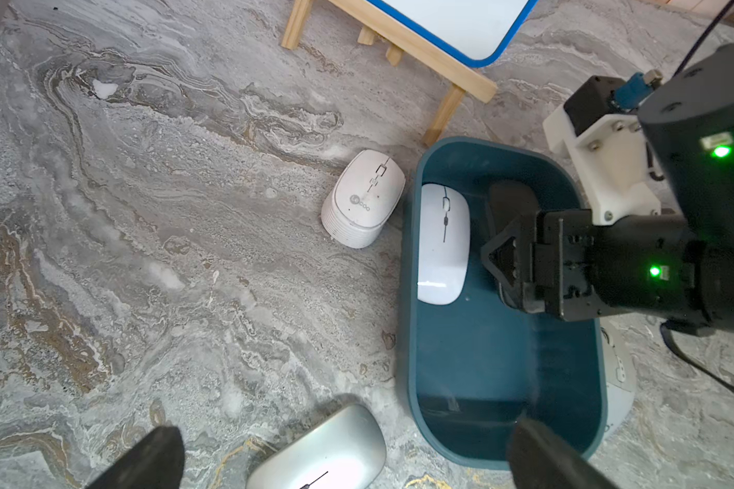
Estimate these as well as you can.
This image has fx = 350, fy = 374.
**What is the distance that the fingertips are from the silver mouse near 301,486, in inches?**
8.1 in

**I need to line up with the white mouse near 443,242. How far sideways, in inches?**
3.3 in right

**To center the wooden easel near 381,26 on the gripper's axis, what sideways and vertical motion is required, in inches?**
1.1 in right, then 4.0 in up

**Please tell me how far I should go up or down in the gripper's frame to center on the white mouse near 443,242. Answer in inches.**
2.2 in down

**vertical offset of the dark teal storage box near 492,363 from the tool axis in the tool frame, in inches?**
6.1 in down

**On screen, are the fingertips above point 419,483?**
yes

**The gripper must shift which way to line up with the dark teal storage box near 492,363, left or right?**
right

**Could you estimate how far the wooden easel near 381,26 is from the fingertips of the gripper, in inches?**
11.7 in

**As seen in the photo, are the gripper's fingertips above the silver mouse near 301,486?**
yes

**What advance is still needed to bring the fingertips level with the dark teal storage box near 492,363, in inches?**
6.8 in

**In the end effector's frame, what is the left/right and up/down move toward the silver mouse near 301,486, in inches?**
1.4 in left, then 7.1 in down

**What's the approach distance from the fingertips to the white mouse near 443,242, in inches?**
8.3 in

